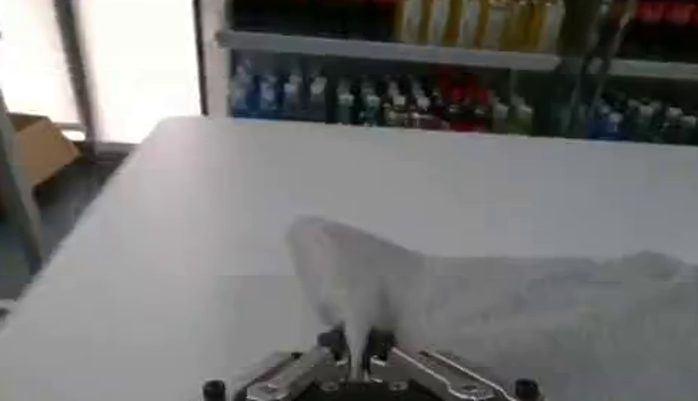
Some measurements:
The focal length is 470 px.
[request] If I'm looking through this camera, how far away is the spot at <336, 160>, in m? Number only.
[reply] 0.454
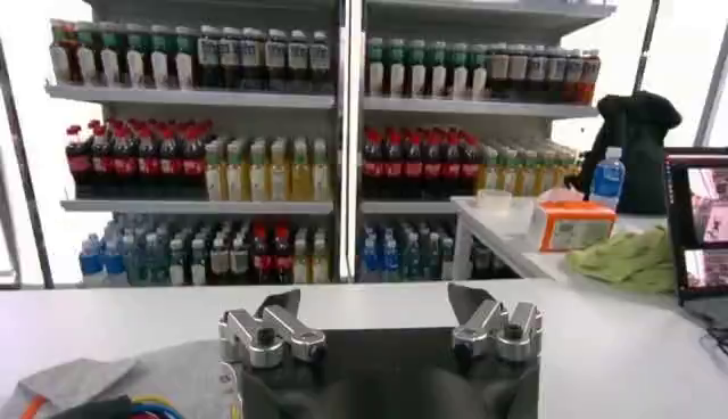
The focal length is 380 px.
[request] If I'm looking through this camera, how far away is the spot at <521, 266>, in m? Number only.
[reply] 0.818
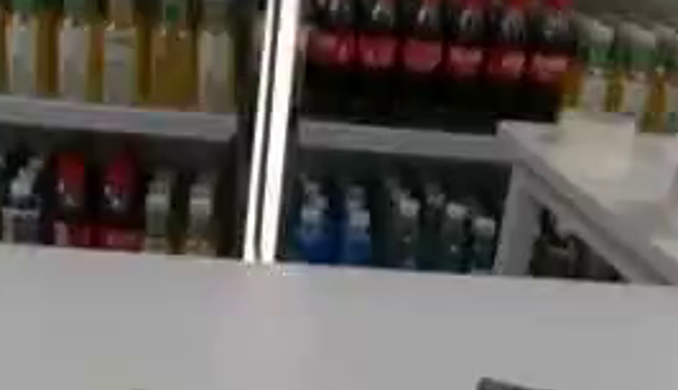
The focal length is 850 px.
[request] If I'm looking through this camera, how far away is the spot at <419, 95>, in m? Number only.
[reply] 1.391
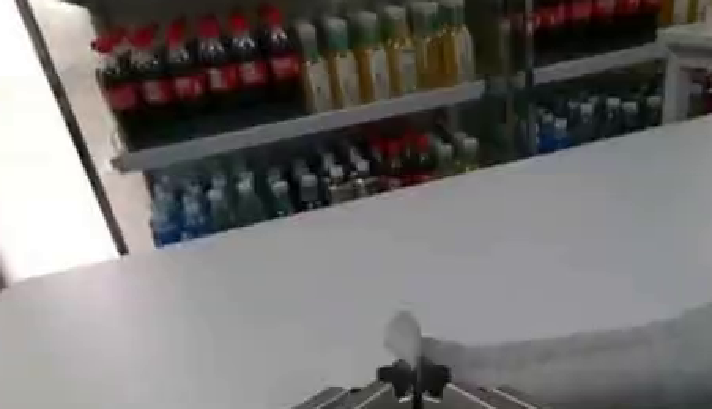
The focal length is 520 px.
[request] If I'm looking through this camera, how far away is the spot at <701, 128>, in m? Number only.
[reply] 0.556
